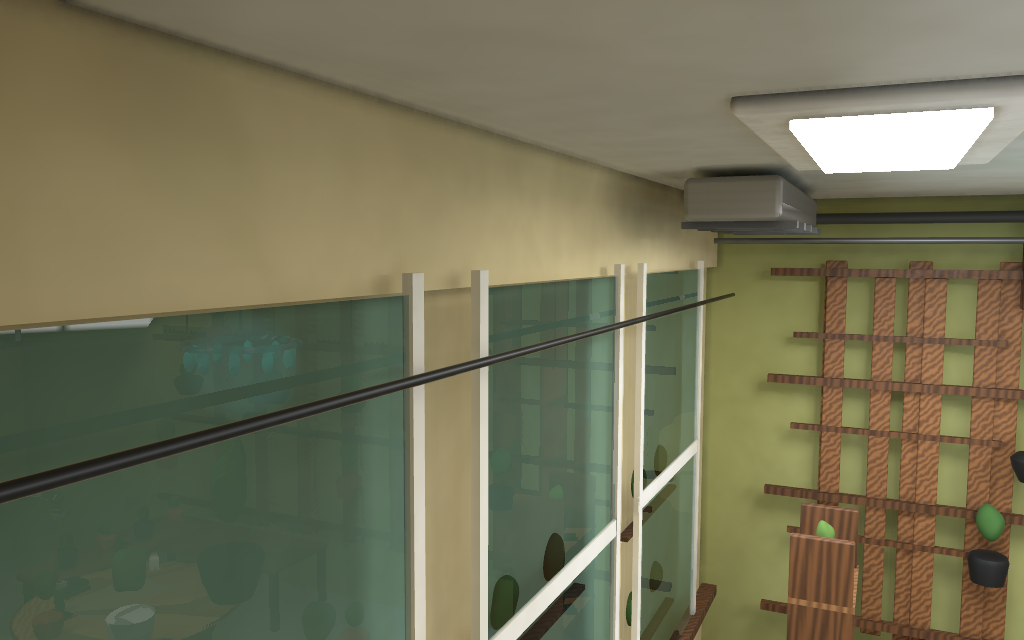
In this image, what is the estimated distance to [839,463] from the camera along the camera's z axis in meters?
5.200

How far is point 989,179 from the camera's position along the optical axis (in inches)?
151.20

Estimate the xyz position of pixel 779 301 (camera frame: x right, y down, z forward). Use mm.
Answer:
(1795, -124, 5420)

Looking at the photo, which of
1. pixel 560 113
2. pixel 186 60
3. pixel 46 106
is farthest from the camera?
pixel 560 113

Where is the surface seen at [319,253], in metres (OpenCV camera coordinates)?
(-0.399, -0.138, 1.675)

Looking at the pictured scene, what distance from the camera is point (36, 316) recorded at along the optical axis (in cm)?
112.2

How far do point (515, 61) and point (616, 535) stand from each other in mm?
2399

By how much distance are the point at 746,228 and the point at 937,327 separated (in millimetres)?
2249

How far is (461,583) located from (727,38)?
69.86 inches

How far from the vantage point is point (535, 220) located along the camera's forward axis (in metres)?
2.689

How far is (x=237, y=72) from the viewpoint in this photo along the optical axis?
144.6cm

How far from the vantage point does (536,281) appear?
271.7 centimetres

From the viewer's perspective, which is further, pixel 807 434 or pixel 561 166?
pixel 807 434

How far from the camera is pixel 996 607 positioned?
4899mm

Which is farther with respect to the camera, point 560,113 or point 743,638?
point 743,638

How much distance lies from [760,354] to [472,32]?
4611mm

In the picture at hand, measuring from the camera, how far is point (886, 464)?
5.079 metres

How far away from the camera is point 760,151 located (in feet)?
9.203

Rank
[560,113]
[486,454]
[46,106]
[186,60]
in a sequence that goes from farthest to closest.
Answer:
[486,454] > [560,113] > [186,60] > [46,106]

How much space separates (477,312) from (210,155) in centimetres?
92.8

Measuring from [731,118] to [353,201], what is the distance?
1.019 meters

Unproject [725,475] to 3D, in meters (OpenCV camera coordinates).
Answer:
(1.496, 1.090, 5.660)

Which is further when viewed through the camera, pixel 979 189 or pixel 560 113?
pixel 979 189
